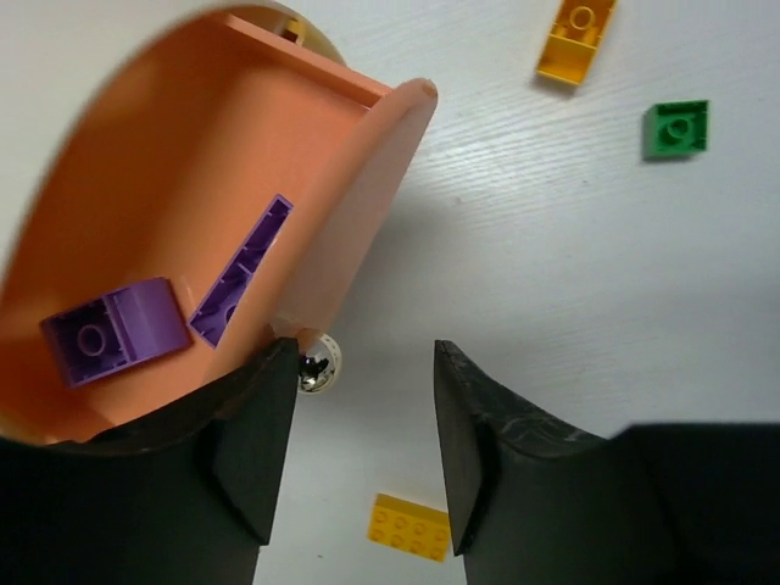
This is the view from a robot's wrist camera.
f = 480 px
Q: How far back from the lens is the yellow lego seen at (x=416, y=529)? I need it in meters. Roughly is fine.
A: 0.37
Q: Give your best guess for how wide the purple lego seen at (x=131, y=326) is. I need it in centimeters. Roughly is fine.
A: 3
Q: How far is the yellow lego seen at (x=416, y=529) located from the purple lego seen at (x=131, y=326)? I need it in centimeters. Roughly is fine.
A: 28
